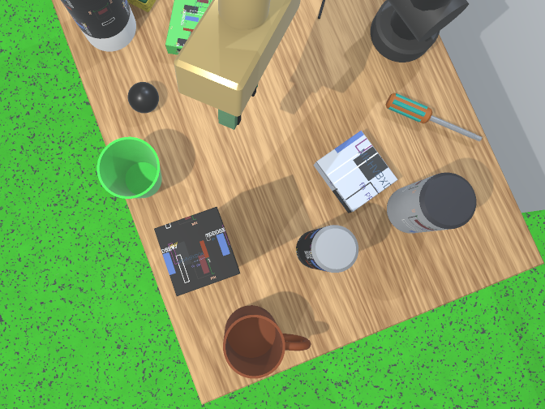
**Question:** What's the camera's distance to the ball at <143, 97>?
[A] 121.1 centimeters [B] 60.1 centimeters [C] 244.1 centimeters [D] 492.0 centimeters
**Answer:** [B]

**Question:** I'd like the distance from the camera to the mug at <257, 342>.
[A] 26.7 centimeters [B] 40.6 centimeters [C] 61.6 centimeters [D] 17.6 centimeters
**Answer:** [C]

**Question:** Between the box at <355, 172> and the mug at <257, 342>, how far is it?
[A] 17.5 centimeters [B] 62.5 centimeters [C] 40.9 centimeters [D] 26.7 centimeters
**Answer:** [D]

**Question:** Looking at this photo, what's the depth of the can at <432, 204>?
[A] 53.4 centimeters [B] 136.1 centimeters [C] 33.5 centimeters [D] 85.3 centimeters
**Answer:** [A]

